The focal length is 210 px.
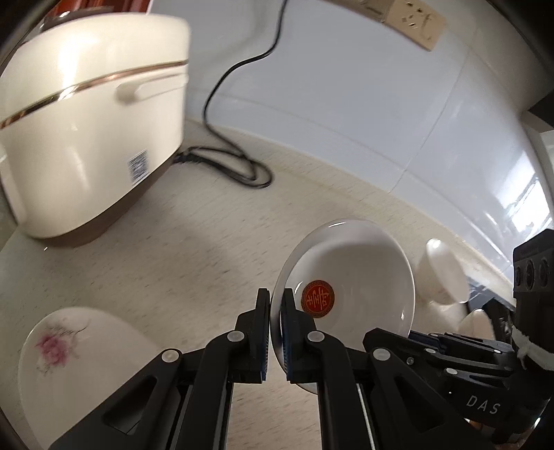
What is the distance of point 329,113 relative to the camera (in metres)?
0.278

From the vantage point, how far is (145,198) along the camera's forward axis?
0.743 ft

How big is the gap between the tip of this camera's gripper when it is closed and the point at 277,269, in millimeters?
90

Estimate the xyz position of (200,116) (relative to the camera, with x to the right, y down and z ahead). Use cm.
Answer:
(-12.7, -21.1, 31.3)

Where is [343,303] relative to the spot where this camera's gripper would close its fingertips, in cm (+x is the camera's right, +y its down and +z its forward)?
(4.9, 1.1, 1.0)

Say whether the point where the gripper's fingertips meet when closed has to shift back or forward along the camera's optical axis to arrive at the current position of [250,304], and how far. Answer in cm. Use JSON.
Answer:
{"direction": "forward", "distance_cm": 5.6}

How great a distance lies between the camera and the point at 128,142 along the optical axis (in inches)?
5.53

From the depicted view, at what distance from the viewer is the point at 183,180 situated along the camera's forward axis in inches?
10.48

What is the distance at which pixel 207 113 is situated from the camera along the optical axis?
0.308 meters

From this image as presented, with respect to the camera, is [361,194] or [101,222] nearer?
[101,222]

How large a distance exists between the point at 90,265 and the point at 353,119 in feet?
1.275

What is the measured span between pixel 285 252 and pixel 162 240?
135mm

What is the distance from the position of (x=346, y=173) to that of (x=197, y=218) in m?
0.252

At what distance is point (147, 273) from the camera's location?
0.173m

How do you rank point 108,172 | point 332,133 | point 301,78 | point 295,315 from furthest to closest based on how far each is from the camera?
point 332,133 → point 301,78 → point 108,172 → point 295,315

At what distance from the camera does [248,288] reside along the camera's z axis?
0.644ft

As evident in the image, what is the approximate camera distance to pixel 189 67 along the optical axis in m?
0.251

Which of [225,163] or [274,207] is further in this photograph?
[225,163]

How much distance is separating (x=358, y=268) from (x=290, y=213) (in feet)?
0.523

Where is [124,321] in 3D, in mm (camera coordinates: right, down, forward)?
(-124, 70, 136)

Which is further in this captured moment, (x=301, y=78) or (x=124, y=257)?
(x=301, y=78)

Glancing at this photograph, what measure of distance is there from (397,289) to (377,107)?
0.275 metres

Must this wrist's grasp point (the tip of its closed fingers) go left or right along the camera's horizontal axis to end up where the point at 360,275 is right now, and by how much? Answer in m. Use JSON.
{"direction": "right", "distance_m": 0.060}

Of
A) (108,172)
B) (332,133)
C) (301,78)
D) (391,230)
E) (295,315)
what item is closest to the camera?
(295,315)

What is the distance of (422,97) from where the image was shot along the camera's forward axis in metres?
0.213

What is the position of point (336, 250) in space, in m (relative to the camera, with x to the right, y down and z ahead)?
(0.041, 0.008, 0.135)

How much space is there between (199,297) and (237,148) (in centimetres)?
25.3
